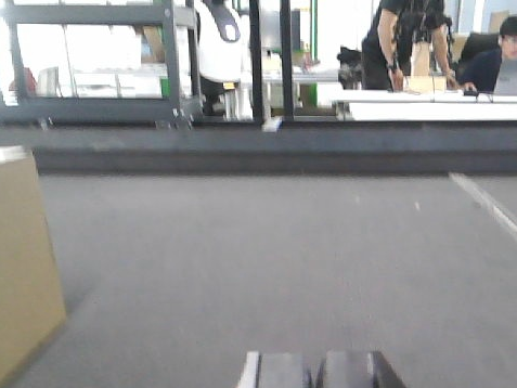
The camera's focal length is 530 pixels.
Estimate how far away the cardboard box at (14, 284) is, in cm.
41.3
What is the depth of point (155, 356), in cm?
43.1
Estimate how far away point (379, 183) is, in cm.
95.0
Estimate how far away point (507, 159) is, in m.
1.011
